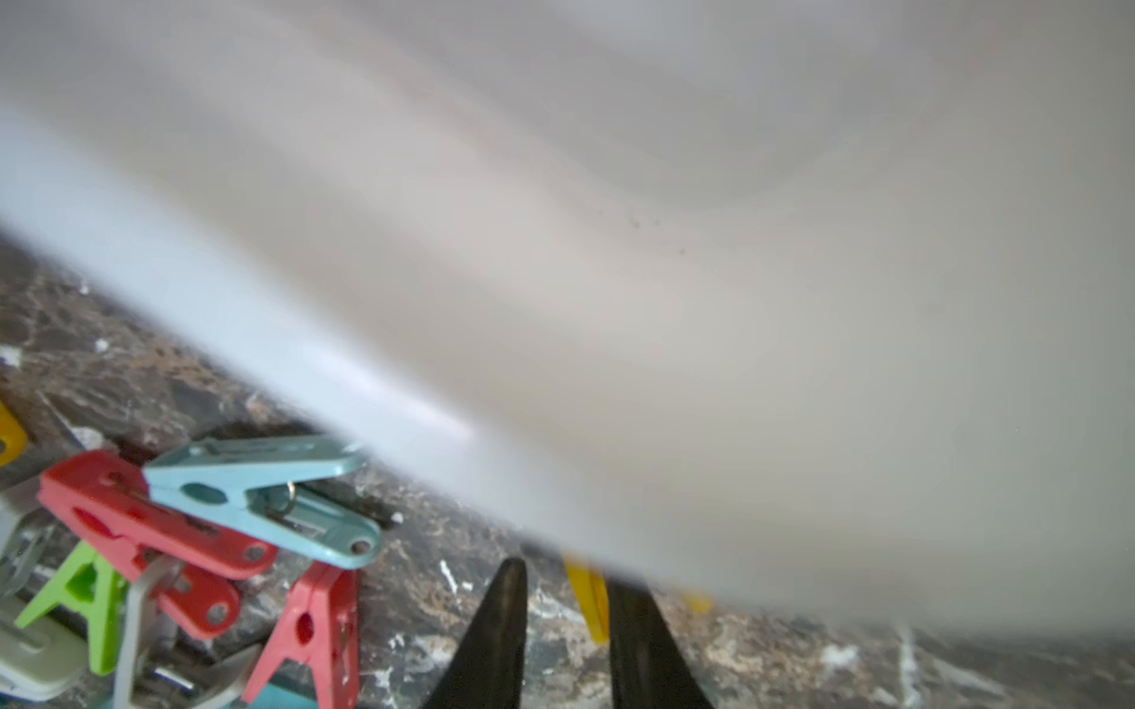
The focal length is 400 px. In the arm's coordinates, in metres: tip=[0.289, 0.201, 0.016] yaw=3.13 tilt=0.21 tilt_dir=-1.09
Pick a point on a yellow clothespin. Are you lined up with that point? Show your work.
Yellow clothespin: pixel (589, 605)
Where the gripper would land: (568, 578)
Offset right in the image ~ 0.005 m
Offset up in the image ~ -0.002 m
Image right, in the arm's axes = (cos(yaw), sin(yaw)) = (cos(3.13), sin(3.13)) = (-1.000, 0.012)
Image up, in the arm's axes = (-sin(yaw), cos(yaw)) = (-0.012, -1.000)
Move = offset right * image right + offset up * image up = 0.005 * (-1.000, 0.012) + (-0.002) * (-0.012, -1.000) = (-0.005, 0.002) m
Target = tip + move = (0.289, 0.201) + (-0.005, 0.002) = (0.284, 0.203) m
Length of the move = sqrt((-0.005)**2 + 0.002**2) = 0.005 m
Lined up (within 0.02 m)? 0.005 < 0.02, so yes
